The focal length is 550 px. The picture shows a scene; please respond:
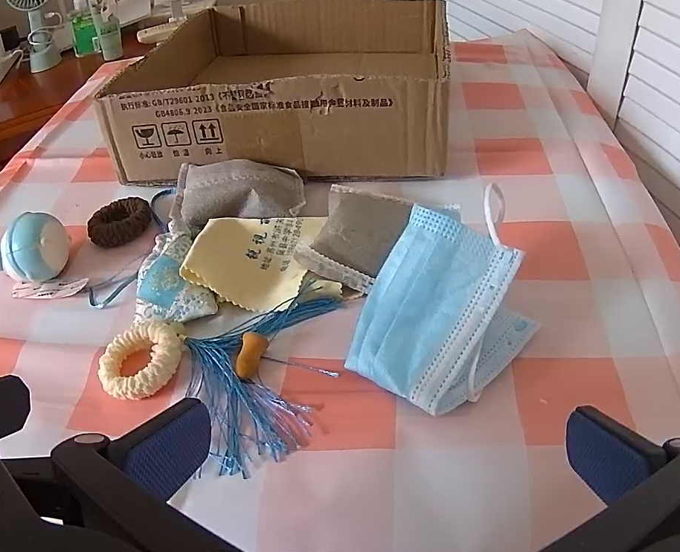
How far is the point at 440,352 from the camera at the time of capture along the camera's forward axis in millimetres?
244

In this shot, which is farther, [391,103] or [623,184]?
[623,184]

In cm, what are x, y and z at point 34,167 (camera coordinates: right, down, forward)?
(-28.4, -9.9, 45.1)

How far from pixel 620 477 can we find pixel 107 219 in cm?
36.3

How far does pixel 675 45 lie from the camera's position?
39.2cm

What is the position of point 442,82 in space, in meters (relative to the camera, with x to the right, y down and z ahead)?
(0.063, -0.123, 0.332)

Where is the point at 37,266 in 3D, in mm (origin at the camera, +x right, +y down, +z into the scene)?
(-193, -6, 316)

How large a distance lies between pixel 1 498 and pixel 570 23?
67.6cm

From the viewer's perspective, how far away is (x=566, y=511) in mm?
203

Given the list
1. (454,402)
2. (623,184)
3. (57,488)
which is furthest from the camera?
(623,184)

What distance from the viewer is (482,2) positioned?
730 mm

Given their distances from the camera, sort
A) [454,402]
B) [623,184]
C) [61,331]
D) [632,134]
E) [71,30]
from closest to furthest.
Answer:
1. [454,402]
2. [61,331]
3. [623,184]
4. [632,134]
5. [71,30]

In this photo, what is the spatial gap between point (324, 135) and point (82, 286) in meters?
0.187

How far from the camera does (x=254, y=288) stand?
1.029ft

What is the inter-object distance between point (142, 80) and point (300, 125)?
0.557ft

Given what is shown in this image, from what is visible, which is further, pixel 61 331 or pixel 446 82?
pixel 446 82

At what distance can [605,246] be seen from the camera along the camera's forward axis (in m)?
0.323

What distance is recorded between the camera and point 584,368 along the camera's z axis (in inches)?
10.12

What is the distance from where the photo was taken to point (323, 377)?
270 millimetres

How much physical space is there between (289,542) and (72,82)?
0.796m

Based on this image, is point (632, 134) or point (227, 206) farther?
point (632, 134)

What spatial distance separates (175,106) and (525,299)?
0.858 feet

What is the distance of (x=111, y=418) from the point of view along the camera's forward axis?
25.7cm
